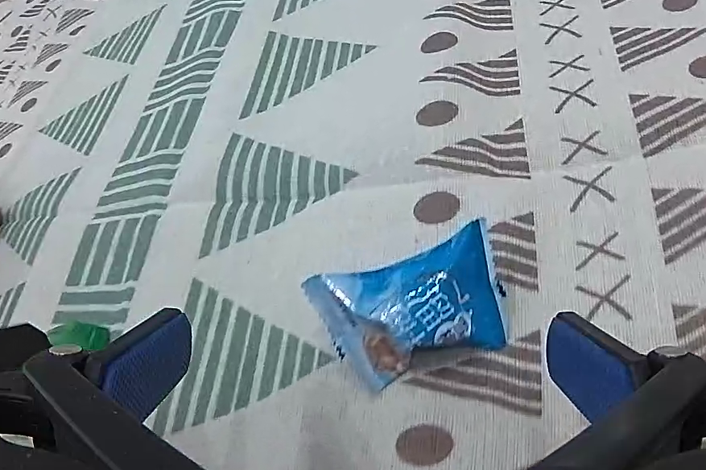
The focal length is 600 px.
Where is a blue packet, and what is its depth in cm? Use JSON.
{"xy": [432, 300], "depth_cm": 18.3}
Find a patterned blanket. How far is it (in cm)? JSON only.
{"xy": [705, 85], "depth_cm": 21.6}
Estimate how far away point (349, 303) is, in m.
0.19
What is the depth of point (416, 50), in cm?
28.9
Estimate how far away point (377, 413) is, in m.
0.18
